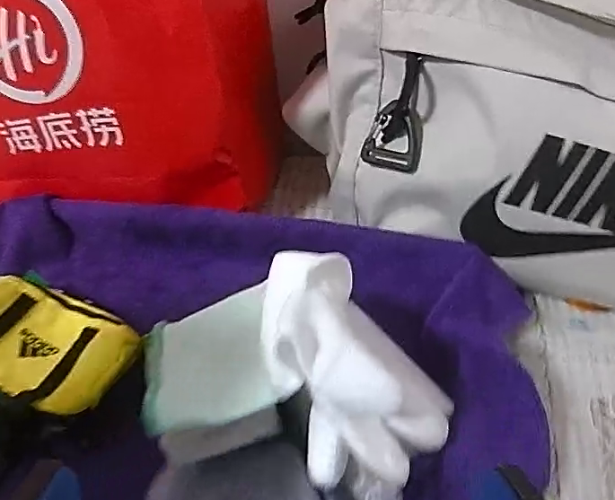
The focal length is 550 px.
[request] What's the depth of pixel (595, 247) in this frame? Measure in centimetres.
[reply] 26.6
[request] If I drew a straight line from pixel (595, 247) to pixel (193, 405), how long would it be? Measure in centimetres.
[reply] 21.7
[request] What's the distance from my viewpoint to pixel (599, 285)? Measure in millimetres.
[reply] 280
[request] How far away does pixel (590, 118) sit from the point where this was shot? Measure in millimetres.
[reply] 247
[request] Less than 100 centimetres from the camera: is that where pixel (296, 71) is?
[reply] yes
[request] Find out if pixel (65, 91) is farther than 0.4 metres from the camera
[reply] no
